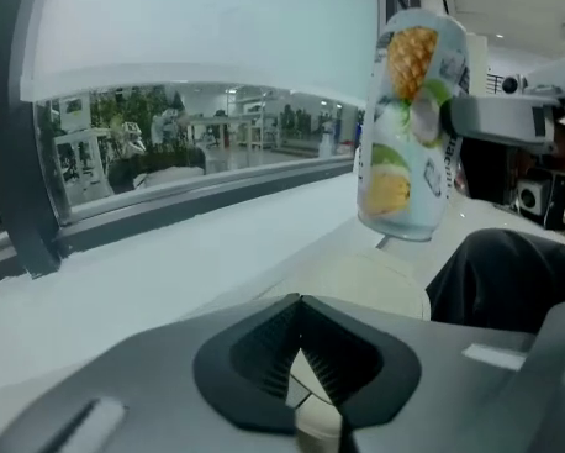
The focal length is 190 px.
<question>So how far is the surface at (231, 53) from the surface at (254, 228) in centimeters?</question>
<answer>I get 52.2 cm.</answer>
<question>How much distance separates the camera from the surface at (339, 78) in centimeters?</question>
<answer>I'd estimate 73.2 cm.</answer>
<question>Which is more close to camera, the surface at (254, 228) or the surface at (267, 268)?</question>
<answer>Looks like the surface at (267, 268).</answer>
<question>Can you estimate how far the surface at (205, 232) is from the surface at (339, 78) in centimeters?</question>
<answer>Close to 93.6 cm.</answer>
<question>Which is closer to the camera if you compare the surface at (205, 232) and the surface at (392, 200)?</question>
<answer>The surface at (392, 200) sits closer.</answer>
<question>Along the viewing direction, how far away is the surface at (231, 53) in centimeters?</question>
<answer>40.8 cm or so.</answer>
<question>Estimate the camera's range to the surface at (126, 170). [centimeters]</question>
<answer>42.0 cm, roughly.</answer>
